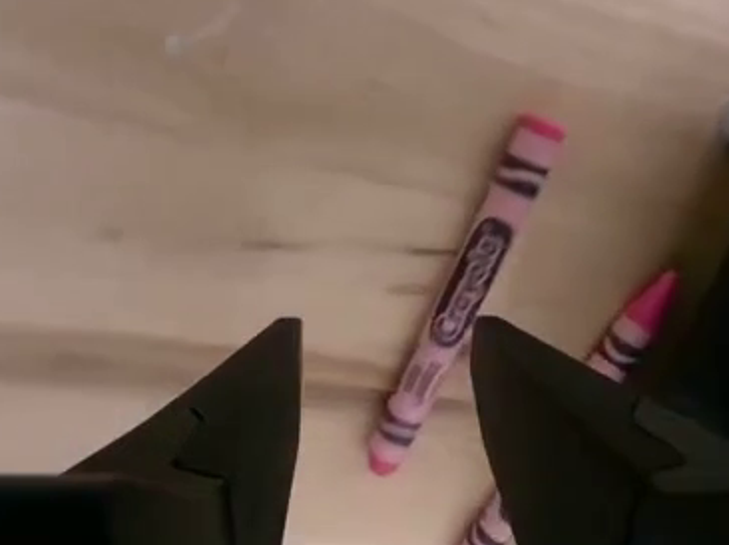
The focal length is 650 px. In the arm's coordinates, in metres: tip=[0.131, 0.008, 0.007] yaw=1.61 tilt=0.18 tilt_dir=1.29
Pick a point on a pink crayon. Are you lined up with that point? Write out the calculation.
Pink crayon: at (467, 289)
Going straight down, the gripper lands at: (368, 281)
Gap right in the picture ≈ 0.019 m
Gap up in the picture ≈ -0.002 m
Picture right, in the arm's axes = (cos(yaw), sin(yaw)) = (cos(1.61), sin(1.61)) = (-0.039, 0.999)
Picture up, in the arm's axes = (-sin(yaw), cos(yaw)) = (-0.999, -0.039)
Move = gap right * picture right + gap up * picture up = 0.019 * (-0.039, 0.999) + (-0.002) * (-0.999, -0.039) = (0.001, 0.019) m
Target = tip + move = (0.131, 0.008) + (0.001, 0.019) = (0.132, 0.027) m
Length of the move = sqrt(0.001^2 + 0.019^2) = 0.019 m
Lined up (within 0.02 m)? 0.019 < 0.02, so yes
